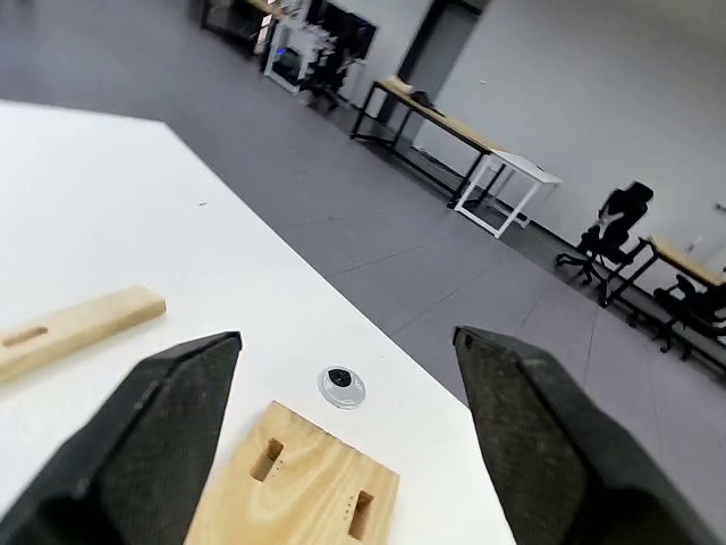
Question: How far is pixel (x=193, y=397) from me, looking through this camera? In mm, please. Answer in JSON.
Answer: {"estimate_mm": 73}

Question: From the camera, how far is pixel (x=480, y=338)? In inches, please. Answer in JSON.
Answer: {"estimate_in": 3}

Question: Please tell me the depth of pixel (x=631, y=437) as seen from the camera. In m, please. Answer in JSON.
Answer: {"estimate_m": 0.06}

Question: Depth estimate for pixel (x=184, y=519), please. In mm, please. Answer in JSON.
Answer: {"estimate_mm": 69}

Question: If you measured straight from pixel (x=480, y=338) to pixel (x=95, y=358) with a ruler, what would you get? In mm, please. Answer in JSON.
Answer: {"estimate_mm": 339}

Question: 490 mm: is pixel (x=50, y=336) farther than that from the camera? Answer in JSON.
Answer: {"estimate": false}

